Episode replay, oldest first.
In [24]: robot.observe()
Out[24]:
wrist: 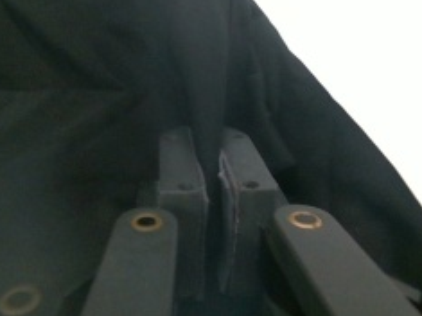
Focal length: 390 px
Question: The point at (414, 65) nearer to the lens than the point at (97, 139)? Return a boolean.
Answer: False

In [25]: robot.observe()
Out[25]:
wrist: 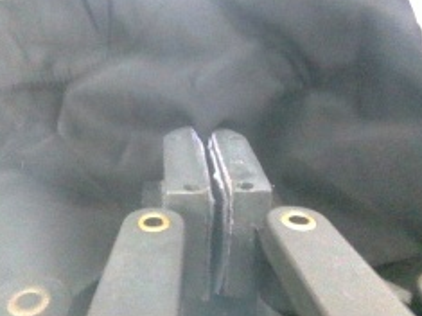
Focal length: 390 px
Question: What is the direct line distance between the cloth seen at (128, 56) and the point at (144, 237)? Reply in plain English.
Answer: Around 11.0 cm.

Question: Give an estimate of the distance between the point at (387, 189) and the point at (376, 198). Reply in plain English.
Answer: approx 0.4 cm

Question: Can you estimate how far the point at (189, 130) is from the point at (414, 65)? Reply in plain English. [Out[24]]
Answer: They're about 8.3 cm apart.

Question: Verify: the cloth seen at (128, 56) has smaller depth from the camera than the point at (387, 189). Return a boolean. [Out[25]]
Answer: False

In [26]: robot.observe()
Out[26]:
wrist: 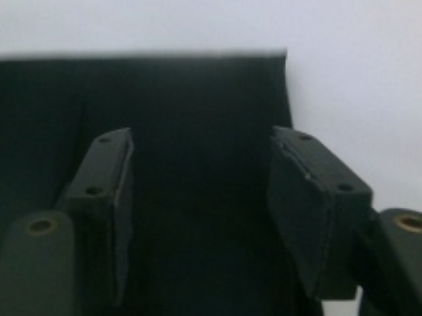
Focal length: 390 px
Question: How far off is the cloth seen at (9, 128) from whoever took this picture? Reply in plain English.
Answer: 20.2 cm, roughly.

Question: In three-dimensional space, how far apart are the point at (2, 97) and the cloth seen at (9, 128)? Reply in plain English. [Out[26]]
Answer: Around 2.6 cm.

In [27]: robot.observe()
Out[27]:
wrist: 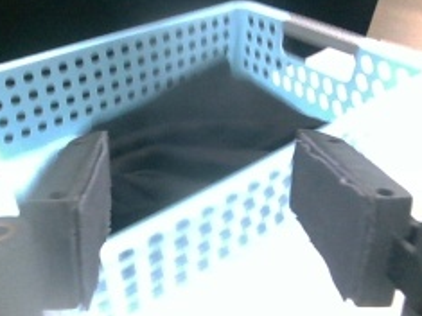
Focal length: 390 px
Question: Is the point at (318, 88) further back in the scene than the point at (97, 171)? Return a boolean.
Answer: True

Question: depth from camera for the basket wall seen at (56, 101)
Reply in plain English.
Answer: About 32.1 cm from the camera.

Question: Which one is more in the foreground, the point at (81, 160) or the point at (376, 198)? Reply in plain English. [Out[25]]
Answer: The point at (376, 198) is nearer the lens.

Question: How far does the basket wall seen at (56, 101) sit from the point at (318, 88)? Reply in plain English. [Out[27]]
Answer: Somewhere around 23.2 cm.

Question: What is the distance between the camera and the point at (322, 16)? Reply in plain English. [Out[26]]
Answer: Its depth is about 25.2 cm.

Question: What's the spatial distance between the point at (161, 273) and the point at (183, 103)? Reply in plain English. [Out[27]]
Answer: Close to 20.9 cm.

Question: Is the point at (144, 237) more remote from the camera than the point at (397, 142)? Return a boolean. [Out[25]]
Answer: False

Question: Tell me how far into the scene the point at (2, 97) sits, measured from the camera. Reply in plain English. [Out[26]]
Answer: Estimated at 21.5 cm.

